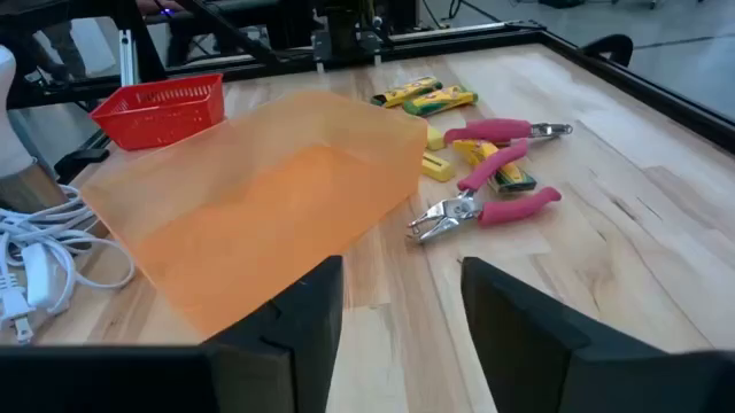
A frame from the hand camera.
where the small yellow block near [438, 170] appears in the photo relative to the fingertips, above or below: Above.
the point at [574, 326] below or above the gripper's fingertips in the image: Below.
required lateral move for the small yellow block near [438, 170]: Right.
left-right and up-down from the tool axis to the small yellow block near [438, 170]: Right 5.9 cm; down 4.1 cm.
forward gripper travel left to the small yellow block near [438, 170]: 26.8 cm.
